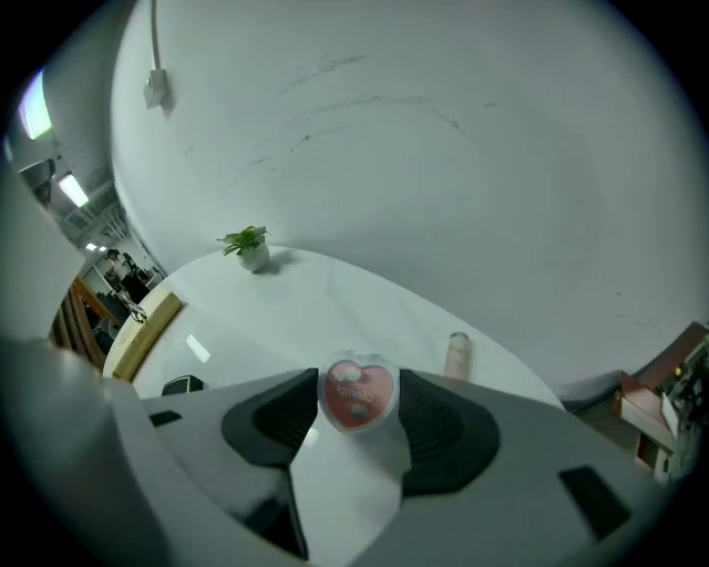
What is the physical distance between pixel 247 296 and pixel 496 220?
38.8cm

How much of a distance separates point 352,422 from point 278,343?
12.3 cm

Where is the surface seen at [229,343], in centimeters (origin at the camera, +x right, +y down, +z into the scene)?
(-16.9, 7.6, 18.7)

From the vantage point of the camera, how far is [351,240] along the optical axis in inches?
10.93

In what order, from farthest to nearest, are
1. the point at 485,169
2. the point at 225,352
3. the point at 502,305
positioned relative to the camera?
the point at 502,305 → the point at 225,352 → the point at 485,169

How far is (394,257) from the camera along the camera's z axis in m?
0.267

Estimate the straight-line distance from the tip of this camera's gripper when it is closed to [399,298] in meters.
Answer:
0.107

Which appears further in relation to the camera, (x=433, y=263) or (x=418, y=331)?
(x=433, y=263)

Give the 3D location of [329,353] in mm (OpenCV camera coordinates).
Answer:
(-25, 65, 155)

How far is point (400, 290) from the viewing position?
196mm

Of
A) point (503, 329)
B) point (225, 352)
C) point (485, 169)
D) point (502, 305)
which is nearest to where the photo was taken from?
point (485, 169)

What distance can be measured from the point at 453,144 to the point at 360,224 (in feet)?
0.543

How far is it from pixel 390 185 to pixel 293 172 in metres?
0.159

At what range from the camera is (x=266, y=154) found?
0.714 ft

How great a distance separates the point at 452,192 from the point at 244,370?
323mm

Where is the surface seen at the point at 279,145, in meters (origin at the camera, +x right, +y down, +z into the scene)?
(-0.119, -0.224, 0.202)

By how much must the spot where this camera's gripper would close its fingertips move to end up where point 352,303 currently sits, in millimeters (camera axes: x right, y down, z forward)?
(4, -33, 89)

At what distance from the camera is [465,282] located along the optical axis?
24.3cm

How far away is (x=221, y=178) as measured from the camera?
28.2 cm

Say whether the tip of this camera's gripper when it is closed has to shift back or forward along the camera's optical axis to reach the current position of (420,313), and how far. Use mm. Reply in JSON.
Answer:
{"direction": "forward", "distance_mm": 60}

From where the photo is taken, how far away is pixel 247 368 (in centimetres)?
15.7

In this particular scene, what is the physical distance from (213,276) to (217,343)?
0.259 metres

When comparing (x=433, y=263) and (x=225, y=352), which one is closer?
(x=225, y=352)

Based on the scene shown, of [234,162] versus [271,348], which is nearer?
[271,348]

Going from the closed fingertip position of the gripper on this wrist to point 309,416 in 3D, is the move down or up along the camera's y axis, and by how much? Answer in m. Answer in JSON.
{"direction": "down", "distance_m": 0.029}

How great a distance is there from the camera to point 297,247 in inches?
13.42

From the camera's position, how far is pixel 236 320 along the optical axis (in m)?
0.216
